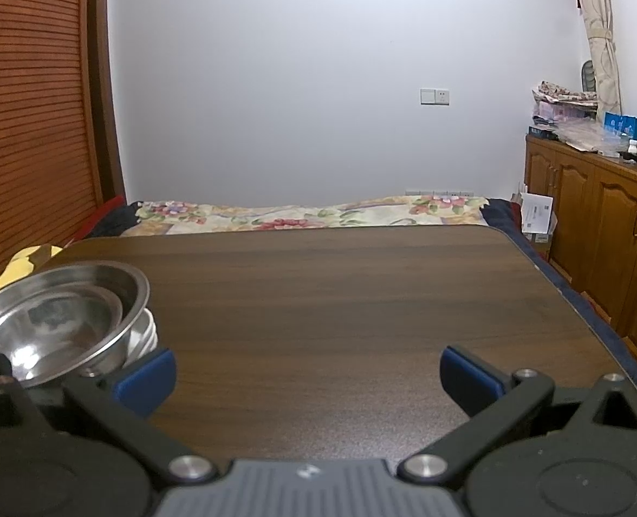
Q: From the camera's point of view, is the surface at (422,416) or the surface at (580,102) farther away? Tell me briefly.
A: It would be the surface at (580,102).
Q: The surface at (360,221) is how far from the camera? Tell me briefly.
A: Somewhere near 1.43 metres.
Q: What's the z-distance of the floral cover at (309,215) from the camera? Tell me briefly.
A: The depth is 1.53 metres.
Q: What's the camera's distance to the surface at (502,425)? Tell me briefly.
A: It's roughly 0.06 metres from the lens.
Q: Please compute the straight-line distance between the floral cover at (309,215) and the surface at (580,102). Tell me briefly.
A: roughly 1.60 metres
